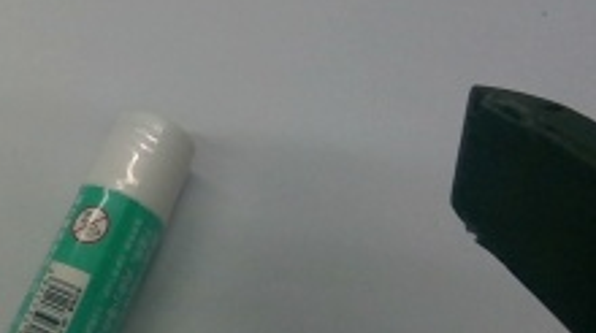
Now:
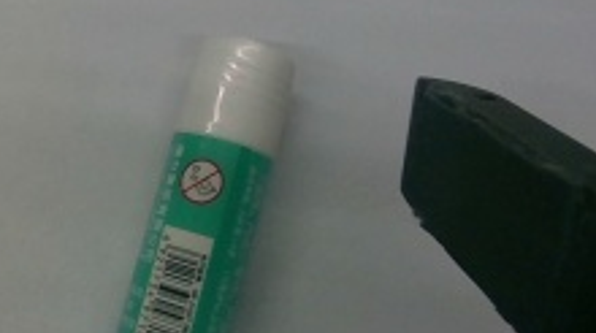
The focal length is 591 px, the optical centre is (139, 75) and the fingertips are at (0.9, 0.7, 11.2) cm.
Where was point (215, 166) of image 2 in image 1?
[104, 213]
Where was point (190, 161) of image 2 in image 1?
[85, 207]
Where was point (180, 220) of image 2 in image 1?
[65, 257]
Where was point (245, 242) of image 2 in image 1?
[122, 286]
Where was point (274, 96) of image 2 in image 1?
[172, 165]
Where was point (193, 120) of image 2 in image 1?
[97, 176]
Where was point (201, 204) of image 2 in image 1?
[86, 243]
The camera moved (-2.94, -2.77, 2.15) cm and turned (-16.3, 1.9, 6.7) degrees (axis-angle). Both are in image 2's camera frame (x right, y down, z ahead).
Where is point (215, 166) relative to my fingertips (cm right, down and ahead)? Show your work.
In image 1: (104, 213)
Lens distortion: small
Corrected for the turn = (104, 213) rotated by (16.3, -1.9, -6.7) degrees = (92, 47)
Parallax in x = 92 - 215 = -123 px
Pixels from centre = 92 - 139 = -47 px
Depth = (focal length · move right - pixels from centre · move ahead) / parallax = (591 · (-2.94) - (-47) · 2.15) / (-123) = (-1737.54 - (-101.05)) / (-123) = -1636.49 / (-123) = 13.3 cm
Right of the camera = (x - centre x) · depth / focal length = (215 - 139) · 13.3 / 591 = 1.7 cm
Down from the camera = (y - centre y) · depth / focal length = (166 - 75) · 13.3 / 591 = 2.0 cm
From the fingertips = (right, down, depth) - fingertips = (1.7, 2.0, 13.3) - (0.9, 0.7, 11.2) = (0.8, 1.3, 2.1) cm
If I closed now, would that point be between the fingertips? no
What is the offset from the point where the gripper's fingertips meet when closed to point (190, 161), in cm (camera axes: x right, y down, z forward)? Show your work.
In image 1: (85, 207)
Lens distortion: small
Corrected for the turn = (85, 207) rotated by (16.3, -1.9, -6.7) degrees = (72, 44)
Parallax in x = 72 - 190 = -118 px
Pixels from centre = 72 - 139 = -67 px
Depth = (focal length · move right - pixels from centre · move ahead) / parallax = (591 · (-2.94) - (-67) · 2.15) / (-118) = (-1737.54 - (-144.05)) / (-118) = -1593.49 / (-118) = 13.5 cm
Right of the camera = (x - centre x) · depth / focal length = (190 - 139) · 13.5 / 591 = 1.2 cm
Down from the camera = (y - centre y) · depth / focal length = (161 - 75) · 13.5 / 591 = 2.0 cm
From the fingertips = (right, down, depth) - fingertips = (1.2, 2.0, 13.5) - (0.9, 0.7, 11.2) = (0.3, 1.3, 2.3) cm
If I closed now, would that point be between the fingertips? no
